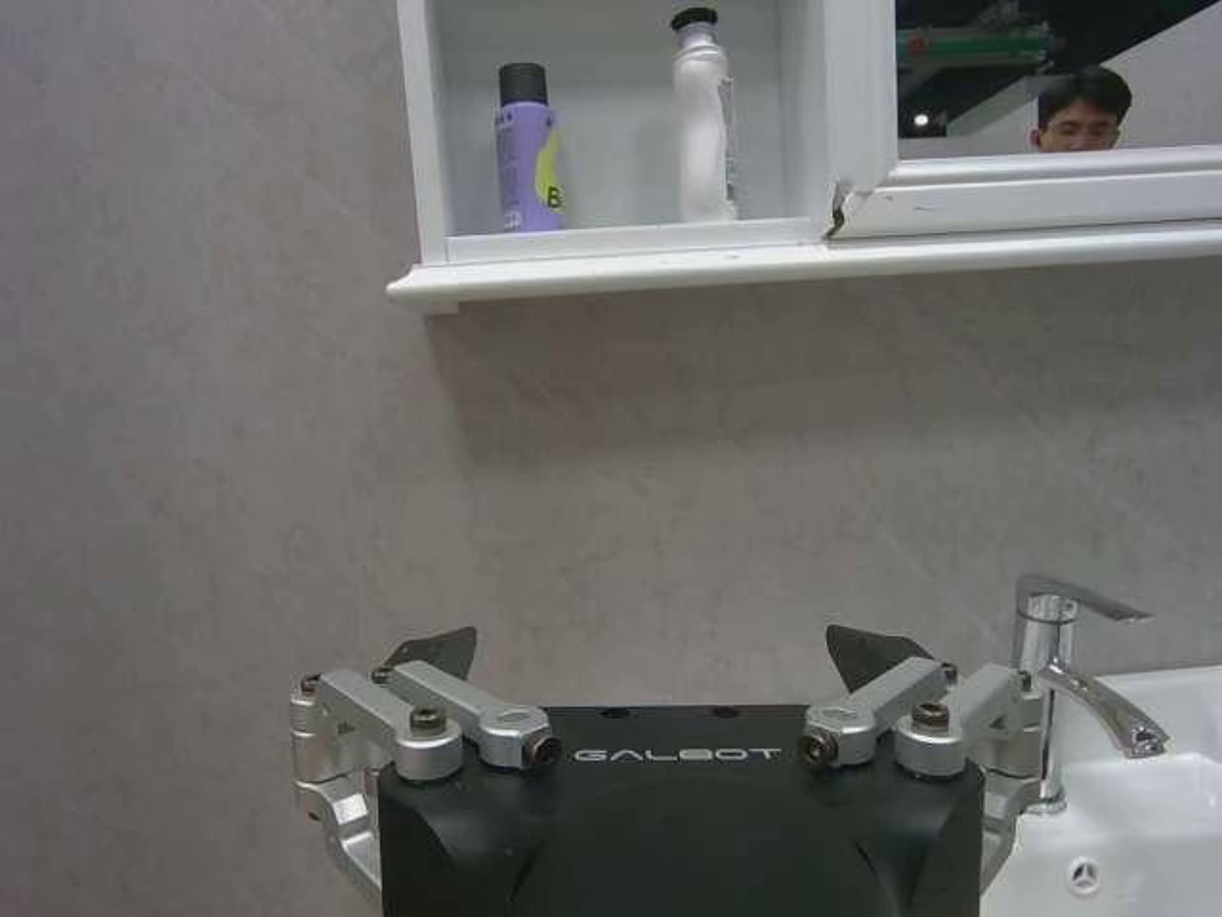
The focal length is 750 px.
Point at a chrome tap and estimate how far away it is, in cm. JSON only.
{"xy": [1062, 650], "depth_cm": 57.2}
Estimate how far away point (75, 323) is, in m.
0.574
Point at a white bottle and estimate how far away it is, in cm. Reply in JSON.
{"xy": [703, 121], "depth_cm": 50.8}
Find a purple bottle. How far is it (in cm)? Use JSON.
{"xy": [526, 151], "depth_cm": 51.3}
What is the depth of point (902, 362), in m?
0.624
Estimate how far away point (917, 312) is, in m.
0.620
